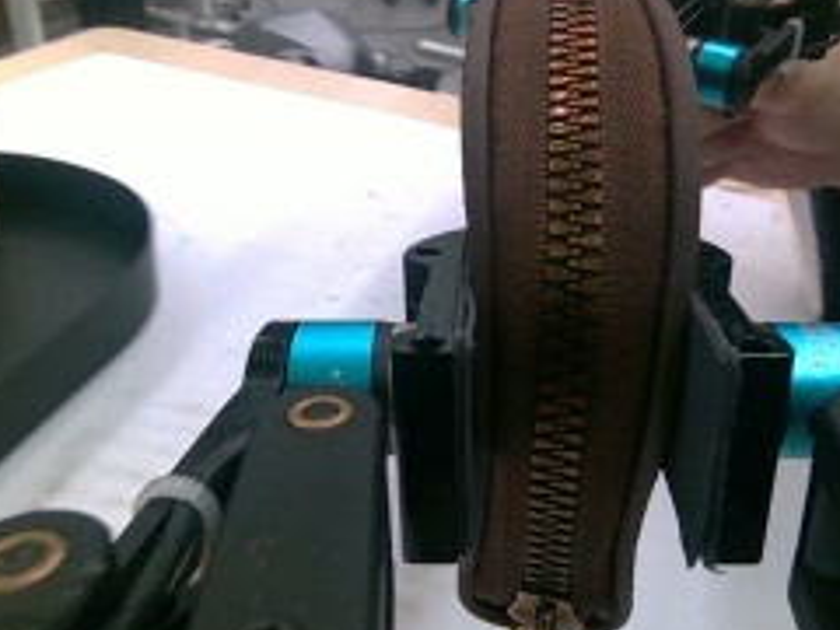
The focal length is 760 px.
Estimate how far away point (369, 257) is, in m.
0.371
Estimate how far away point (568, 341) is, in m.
0.084
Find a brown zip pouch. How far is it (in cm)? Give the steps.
Position in the image: (579, 71)
Opposite edges: (472, 303), (686, 305)
Span in pixels = sqrt((686 - 472)^2 + (305 - 303)^2) = 214 px
Physical span ≈ 2.3 cm
Distance from the camera = focal length * physical span / span in pixels = 760 * 2.3 / 214 = 8.2 cm
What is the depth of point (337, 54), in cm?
188.7
